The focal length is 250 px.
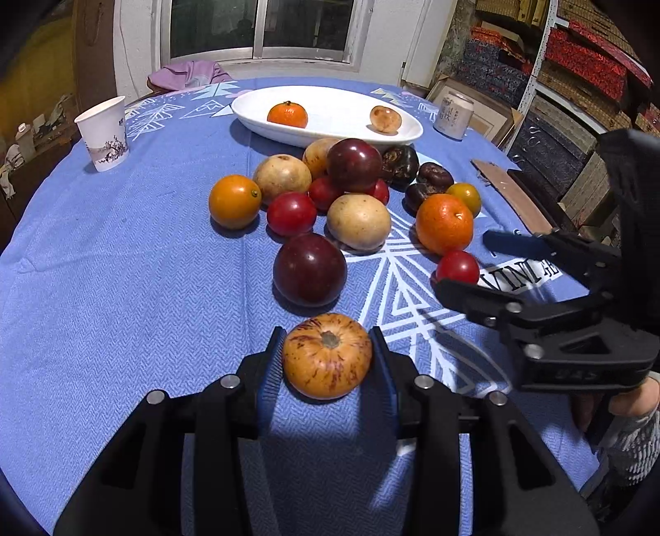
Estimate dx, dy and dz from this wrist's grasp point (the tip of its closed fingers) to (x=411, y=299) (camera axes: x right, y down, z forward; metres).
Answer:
(0.055, -0.017, 0.026)

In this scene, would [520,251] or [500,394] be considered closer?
[500,394]

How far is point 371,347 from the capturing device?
0.357 feet

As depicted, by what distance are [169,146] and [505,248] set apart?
1.222 ft

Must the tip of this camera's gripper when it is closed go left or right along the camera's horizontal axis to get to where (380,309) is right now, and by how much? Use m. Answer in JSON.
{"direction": "right", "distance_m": 0.033}

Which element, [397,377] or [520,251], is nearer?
[397,377]

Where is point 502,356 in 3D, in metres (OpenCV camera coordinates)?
(0.115, 0.055, 0.130)

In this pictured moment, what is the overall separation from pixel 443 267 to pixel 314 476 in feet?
0.470

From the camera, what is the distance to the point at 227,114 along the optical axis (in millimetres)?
323

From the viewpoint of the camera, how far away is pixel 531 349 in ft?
0.228

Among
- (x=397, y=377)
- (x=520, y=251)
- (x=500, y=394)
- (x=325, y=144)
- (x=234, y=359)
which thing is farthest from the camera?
(x=325, y=144)

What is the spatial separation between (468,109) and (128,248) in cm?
53.6

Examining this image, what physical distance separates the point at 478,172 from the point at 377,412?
0.365 meters

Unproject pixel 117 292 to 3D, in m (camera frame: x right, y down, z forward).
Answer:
(-0.135, 0.014, 0.123)

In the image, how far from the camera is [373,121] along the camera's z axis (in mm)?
300

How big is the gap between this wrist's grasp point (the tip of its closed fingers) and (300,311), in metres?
0.022

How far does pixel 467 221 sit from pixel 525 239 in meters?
0.049

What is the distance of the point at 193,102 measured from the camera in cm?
36.7

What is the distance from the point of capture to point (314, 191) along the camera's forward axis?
185mm

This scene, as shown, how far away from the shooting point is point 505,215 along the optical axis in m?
0.246

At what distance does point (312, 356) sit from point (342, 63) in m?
1.630

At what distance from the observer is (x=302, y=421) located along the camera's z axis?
10.2 centimetres

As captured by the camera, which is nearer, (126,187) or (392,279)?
(392,279)

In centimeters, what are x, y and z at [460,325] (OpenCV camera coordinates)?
(8.7, 3.5, 14.6)

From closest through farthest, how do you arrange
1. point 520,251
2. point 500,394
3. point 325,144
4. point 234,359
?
point 500,394 → point 234,359 → point 520,251 → point 325,144

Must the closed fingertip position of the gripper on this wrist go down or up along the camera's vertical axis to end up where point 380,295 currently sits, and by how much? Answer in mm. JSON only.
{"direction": "up", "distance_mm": 20}

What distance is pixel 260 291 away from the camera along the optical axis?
0.473 ft
